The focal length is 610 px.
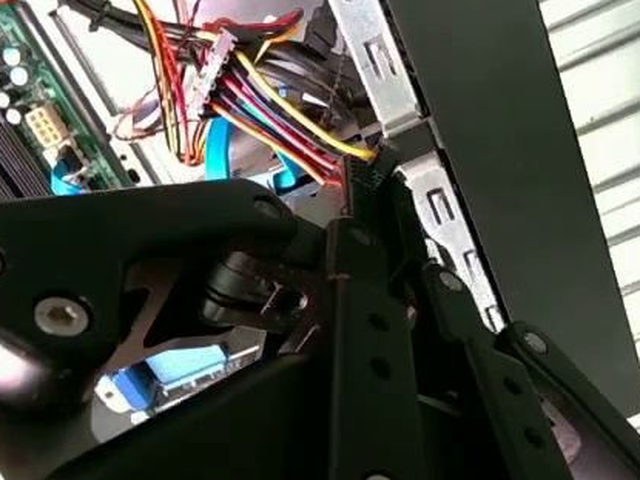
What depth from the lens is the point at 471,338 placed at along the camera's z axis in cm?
10.3

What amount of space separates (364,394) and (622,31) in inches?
12.99

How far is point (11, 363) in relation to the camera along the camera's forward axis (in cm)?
6.6

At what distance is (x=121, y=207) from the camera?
0.093 meters

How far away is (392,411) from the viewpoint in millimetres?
77

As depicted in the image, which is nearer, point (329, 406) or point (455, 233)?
point (329, 406)

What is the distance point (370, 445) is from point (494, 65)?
123 mm

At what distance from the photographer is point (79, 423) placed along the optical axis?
74 mm

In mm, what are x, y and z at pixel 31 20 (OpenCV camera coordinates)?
(-147, -112, 310)

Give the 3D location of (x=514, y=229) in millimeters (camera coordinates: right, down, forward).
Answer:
(59, -3, 183)

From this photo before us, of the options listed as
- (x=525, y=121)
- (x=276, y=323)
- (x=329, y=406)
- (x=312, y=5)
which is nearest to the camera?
(x=329, y=406)

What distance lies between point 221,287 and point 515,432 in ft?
0.179

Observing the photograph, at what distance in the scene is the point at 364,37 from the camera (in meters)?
0.163

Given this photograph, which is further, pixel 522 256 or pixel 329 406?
pixel 522 256

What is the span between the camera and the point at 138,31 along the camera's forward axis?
26.9 centimetres

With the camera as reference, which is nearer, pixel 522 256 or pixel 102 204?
pixel 102 204

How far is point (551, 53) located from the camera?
161 millimetres

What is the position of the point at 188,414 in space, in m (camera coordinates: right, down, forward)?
(-0.015, 0.021, 0.072)

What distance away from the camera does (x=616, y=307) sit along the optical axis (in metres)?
0.196

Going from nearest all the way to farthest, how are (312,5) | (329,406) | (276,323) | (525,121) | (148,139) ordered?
(329,406) < (276,323) < (525,121) < (312,5) < (148,139)

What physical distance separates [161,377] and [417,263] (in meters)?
0.127

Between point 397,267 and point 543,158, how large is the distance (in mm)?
70
